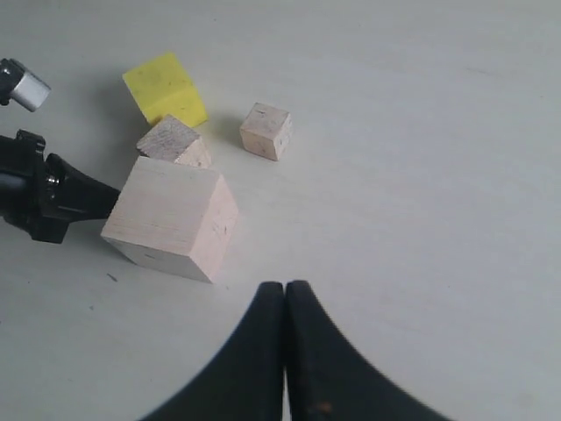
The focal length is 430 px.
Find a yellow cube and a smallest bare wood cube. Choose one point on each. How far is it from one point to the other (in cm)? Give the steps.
Yellow cube: pixel (166, 88), depth: about 45.3 cm
Smallest bare wood cube: pixel (266, 131), depth: about 43.6 cm
Difference in the image plane: about 11.5 cm
Depth difference = 45.3 - 43.6 = 1.7 cm
Distance = sqrt(difference in the image plane^2 + depth difference^2) = sqrt(11.5^2 + 1.7^2) = 11.6 cm
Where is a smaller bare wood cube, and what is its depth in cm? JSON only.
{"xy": [174, 145], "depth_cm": 41.9}
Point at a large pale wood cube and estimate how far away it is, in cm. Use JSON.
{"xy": [173, 217], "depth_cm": 35.5}
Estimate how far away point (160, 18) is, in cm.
60.1
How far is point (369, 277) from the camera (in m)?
0.39
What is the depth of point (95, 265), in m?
0.43
